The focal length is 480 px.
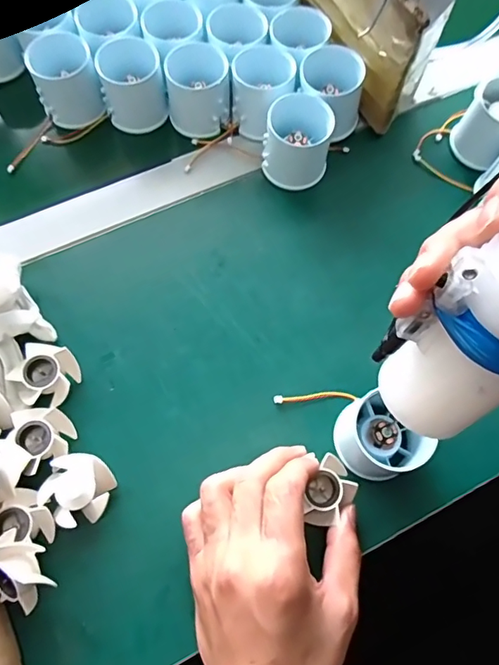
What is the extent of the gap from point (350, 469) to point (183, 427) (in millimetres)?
118

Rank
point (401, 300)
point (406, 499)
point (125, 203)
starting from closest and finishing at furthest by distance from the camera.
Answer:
point (401, 300)
point (406, 499)
point (125, 203)

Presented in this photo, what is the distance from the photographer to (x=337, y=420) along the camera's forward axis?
338mm

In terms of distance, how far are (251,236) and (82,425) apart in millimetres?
193

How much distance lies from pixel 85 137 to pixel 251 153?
0.161 meters

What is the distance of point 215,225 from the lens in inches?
15.62

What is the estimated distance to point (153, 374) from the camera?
1.150 feet

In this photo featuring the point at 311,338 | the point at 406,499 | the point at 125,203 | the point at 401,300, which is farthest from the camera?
the point at 125,203

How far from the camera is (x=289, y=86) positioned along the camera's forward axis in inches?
15.59

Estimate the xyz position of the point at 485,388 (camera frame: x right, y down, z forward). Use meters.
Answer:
(0.103, 0.025, 0.209)

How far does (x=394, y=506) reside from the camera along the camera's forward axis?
1.049ft

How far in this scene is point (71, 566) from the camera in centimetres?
30.3

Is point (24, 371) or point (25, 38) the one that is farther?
point (25, 38)

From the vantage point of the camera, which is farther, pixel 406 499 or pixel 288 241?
pixel 288 241

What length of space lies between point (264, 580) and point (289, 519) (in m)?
0.032

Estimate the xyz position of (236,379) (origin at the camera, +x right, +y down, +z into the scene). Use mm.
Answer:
(-10, 34, 350)

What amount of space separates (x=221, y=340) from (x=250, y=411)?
0.057 metres

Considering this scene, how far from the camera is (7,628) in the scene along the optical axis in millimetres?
280

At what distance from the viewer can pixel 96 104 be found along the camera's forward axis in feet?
1.392

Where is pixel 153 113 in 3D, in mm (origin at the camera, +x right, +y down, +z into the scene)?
(-85, -193, 427)

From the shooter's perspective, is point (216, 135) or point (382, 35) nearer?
point (382, 35)

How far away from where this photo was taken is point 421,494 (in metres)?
0.322

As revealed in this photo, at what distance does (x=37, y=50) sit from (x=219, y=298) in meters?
0.255
